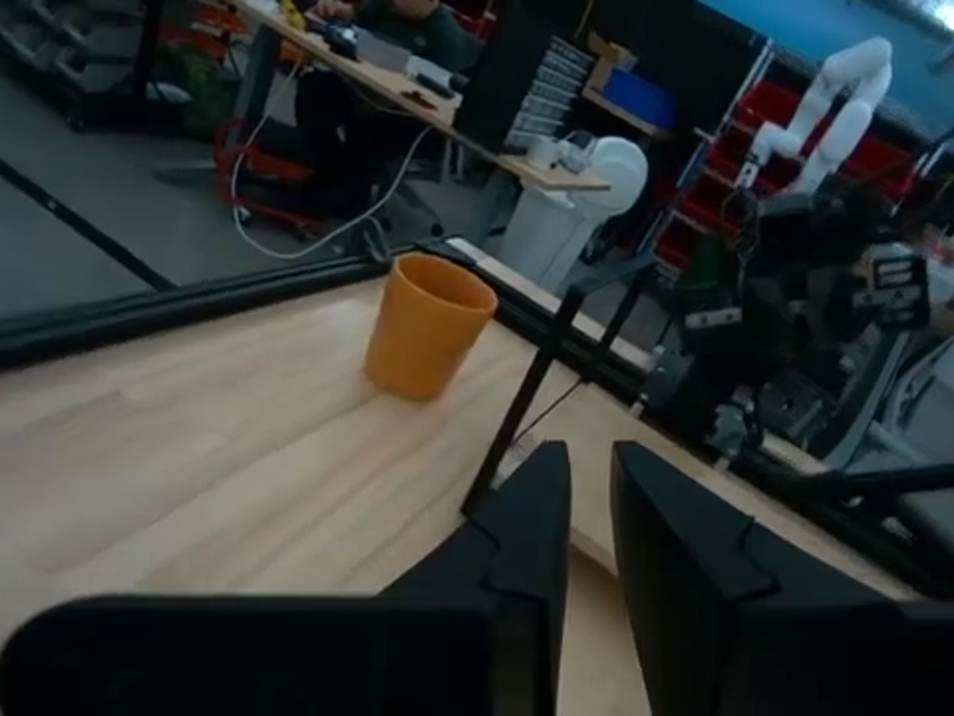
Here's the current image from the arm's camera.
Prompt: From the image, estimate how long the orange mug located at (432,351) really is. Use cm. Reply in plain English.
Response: In real life, the orange mug located at (432,351) is about 12 centimeters long.

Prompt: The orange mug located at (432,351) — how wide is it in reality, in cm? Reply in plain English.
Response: The true width of the orange mug located at (432,351) is 8 centimeters.

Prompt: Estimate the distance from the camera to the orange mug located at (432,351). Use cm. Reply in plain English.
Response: From where the picture was taken, the orange mug located at (432,351) is about 51 centimeters away.

